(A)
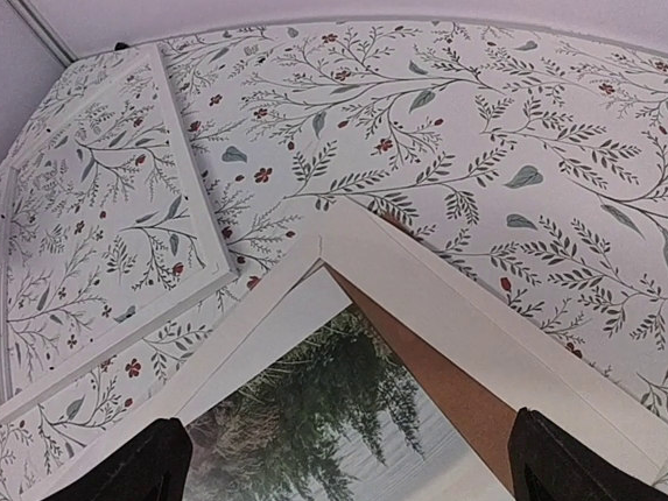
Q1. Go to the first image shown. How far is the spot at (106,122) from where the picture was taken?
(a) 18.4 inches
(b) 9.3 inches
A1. a

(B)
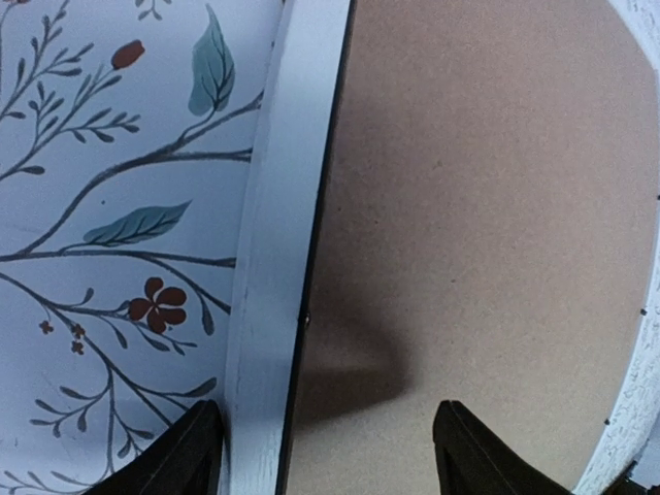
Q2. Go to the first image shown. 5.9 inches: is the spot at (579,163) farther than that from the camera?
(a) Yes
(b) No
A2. a

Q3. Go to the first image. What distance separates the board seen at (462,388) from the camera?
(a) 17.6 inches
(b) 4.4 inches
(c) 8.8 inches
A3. c

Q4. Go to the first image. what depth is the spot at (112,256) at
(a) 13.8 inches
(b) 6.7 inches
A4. a

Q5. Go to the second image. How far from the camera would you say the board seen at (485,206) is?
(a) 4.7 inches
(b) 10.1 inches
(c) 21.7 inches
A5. a

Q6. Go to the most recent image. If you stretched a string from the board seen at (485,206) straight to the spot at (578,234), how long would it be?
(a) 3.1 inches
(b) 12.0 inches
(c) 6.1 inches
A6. a

